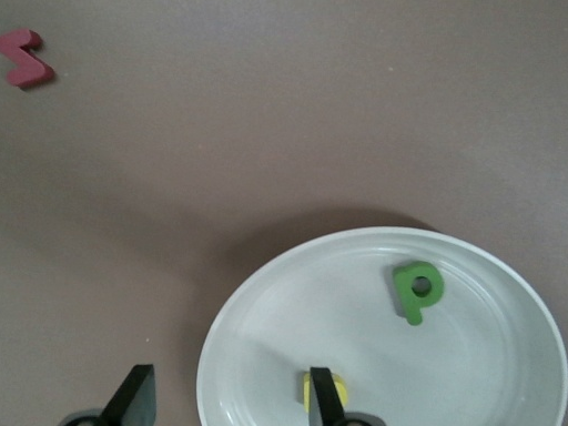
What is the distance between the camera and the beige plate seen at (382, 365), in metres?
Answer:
0.251 m.
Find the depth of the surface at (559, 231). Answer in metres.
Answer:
0.236 m.
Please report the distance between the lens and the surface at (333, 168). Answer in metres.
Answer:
0.232 m.
